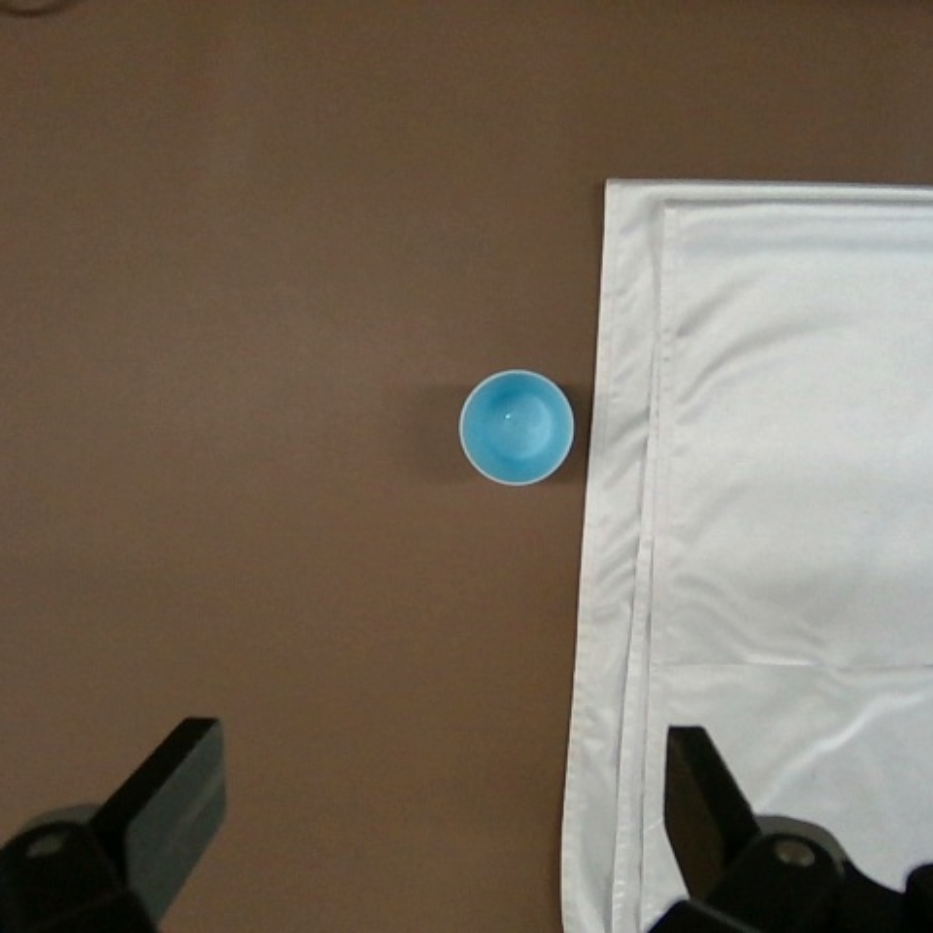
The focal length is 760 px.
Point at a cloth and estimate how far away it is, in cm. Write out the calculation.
Location: (848, 523)
Opposite edges: (835, 187), (835, 832)
Apparent size = 832 - 187 = 645 px
True size ≈ 50.2 cm
Depth = focal length · true size / apparent size = 760 · 50.2 / 645 = 59.2 cm
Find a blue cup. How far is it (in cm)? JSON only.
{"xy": [516, 426], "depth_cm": 58.1}
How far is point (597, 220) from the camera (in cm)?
57.4
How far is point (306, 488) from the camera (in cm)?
60.1
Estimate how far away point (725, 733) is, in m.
0.595
